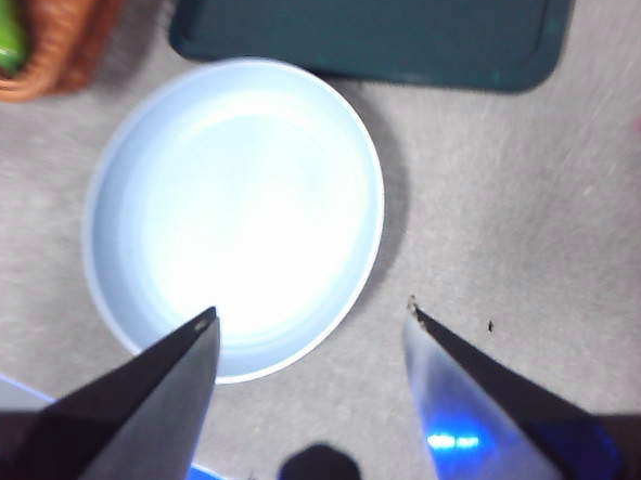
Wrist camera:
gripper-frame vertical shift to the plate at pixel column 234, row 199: 3.0 cm down
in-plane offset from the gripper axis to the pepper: 22.4 cm to the left and 6.5 cm up
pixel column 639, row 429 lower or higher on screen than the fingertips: lower
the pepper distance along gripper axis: 27.7 cm
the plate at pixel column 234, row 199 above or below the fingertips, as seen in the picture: above
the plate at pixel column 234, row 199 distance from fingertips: 21.4 cm
